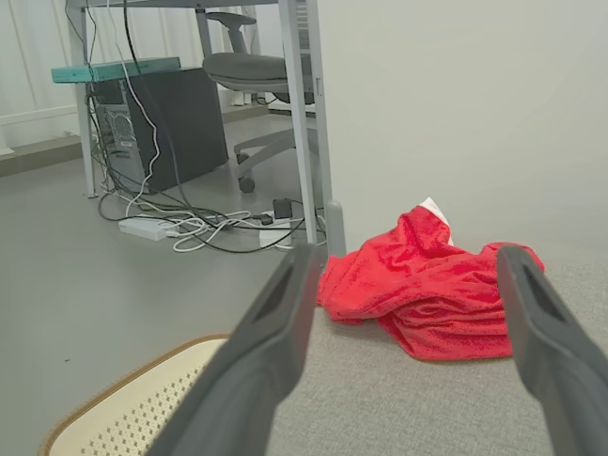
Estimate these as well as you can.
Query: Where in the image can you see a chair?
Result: (x=250, y=76)
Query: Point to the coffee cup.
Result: not in the image
